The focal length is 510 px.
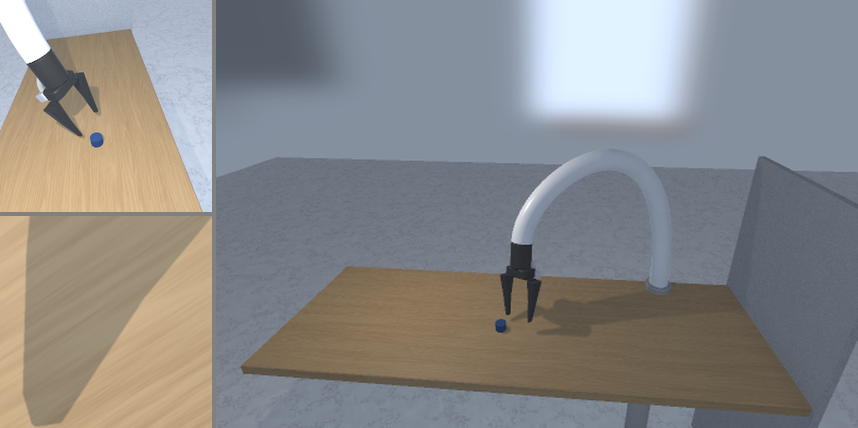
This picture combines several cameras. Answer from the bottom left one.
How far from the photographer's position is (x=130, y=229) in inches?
4.51

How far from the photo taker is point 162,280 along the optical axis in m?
0.122

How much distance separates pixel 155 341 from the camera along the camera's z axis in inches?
5.13

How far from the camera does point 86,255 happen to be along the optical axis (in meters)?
0.117

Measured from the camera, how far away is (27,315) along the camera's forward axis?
12.3cm

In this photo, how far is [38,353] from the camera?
0.128m

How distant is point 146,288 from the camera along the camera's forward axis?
0.122 m

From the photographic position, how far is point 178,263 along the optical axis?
0.120 m
